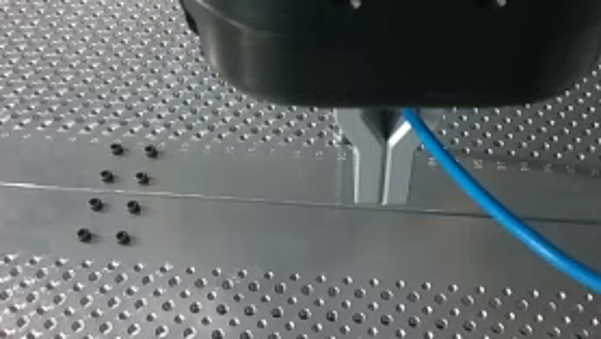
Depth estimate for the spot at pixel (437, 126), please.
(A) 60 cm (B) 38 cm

(A)

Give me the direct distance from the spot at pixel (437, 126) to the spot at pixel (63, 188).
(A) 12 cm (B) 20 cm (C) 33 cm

(C)

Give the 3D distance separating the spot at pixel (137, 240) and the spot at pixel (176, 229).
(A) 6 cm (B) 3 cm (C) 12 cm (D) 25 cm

(B)

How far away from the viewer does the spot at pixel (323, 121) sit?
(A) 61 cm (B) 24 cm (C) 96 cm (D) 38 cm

(A)

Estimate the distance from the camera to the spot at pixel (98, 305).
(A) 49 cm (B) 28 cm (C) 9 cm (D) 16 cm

(A)

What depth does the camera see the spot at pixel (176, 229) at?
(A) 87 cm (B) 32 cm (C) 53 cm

(C)

